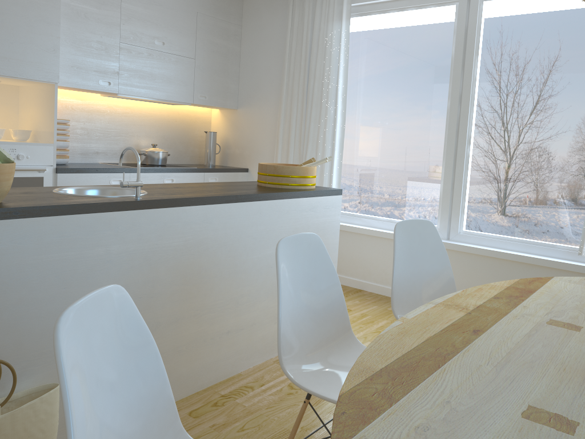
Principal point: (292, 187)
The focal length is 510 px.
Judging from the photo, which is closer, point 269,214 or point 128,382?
point 128,382

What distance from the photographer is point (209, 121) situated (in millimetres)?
5510

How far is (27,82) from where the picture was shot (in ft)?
11.6

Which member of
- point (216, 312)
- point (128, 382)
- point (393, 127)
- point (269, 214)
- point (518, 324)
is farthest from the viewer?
point (393, 127)

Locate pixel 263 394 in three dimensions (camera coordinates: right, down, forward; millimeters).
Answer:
(-140, 1005, 2461)

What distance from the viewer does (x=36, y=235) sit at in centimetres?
176

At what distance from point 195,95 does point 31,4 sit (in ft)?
5.55

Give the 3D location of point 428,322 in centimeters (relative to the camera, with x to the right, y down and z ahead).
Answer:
(40, 39, 147)

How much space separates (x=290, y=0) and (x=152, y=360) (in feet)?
13.7

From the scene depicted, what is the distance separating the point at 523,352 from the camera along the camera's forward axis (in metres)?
1.28

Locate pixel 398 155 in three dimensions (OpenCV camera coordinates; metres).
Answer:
(0.89, -0.27, 4.26)

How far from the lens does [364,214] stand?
4.48 metres

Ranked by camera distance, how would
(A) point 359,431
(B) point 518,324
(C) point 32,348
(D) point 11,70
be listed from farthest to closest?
(D) point 11,70, (C) point 32,348, (B) point 518,324, (A) point 359,431

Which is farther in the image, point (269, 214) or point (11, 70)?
point (11, 70)

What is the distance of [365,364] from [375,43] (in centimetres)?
366

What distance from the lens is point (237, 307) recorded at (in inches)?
103

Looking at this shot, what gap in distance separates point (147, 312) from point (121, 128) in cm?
289

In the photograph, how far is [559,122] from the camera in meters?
3.51

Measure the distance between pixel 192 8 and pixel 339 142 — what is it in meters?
1.85

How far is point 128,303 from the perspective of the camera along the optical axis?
1114 millimetres

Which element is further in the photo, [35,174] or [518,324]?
[35,174]

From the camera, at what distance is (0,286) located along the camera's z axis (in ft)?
5.52

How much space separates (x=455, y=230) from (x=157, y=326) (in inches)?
101
